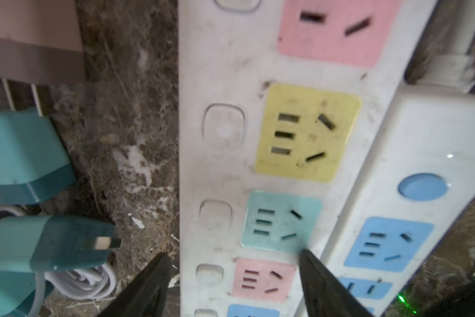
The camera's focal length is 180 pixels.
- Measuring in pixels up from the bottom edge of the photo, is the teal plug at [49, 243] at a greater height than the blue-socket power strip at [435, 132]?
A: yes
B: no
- B
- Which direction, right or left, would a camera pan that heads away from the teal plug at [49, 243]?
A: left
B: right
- B
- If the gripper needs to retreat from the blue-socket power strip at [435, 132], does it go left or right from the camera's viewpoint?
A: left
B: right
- A
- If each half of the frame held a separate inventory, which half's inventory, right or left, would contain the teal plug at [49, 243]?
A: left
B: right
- A
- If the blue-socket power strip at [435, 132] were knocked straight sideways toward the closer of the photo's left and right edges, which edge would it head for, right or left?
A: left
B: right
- B
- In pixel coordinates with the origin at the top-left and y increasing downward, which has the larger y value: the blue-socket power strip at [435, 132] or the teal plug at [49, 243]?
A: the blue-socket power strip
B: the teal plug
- B
